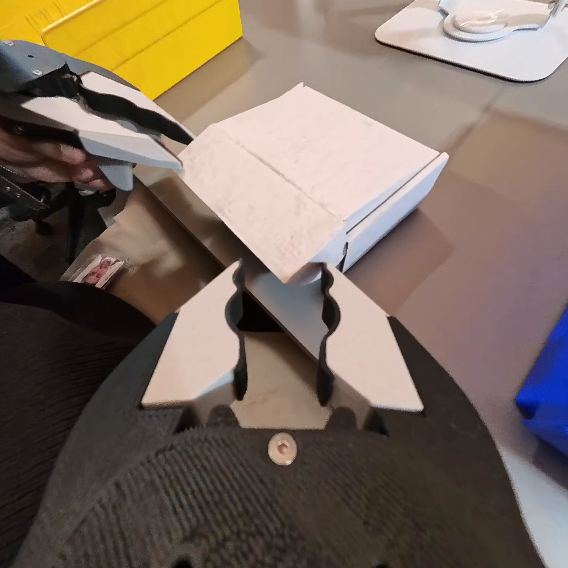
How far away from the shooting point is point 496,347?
0.549ft

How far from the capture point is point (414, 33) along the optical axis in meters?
0.330

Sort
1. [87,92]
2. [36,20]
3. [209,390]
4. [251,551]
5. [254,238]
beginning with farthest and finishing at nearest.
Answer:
1. [36,20]
2. [87,92]
3. [254,238]
4. [209,390]
5. [251,551]

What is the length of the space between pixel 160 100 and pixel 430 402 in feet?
1.545

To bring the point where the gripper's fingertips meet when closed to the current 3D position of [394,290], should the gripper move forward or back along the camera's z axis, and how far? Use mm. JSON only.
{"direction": "forward", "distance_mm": 41}

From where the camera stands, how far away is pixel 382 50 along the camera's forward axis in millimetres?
331

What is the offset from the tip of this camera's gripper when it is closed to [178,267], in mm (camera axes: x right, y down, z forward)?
(-140, -8, 164)

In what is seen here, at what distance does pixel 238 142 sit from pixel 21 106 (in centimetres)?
14.4

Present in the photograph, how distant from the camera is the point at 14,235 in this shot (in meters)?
1.290

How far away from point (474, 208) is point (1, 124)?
36.6 cm

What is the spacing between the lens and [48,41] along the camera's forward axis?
0.809 ft

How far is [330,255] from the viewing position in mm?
152

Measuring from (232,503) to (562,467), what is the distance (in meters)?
0.207

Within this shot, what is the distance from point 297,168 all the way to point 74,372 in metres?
0.225

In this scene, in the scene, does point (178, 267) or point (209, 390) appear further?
point (178, 267)

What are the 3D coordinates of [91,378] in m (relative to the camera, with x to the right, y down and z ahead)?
(-0.151, 0.074, 0.186)

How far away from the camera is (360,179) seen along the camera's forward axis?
0.162m

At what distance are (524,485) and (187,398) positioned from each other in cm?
19.9

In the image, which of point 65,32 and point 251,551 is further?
point 65,32

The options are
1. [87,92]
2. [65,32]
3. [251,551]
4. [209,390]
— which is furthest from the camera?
[65,32]

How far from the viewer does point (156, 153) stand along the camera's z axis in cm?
17.9

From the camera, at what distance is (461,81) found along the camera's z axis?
28.4cm

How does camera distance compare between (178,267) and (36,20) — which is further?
(36,20)

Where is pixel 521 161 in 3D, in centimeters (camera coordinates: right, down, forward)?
(22.6, -11.6, 22.7)

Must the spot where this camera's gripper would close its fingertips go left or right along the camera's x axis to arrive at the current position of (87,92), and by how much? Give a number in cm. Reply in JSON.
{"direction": "left", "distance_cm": 15.5}

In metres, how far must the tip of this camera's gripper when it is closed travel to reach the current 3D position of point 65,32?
0.354

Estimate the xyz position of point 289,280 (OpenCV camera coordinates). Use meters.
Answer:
(0.003, -0.002, 0.142)
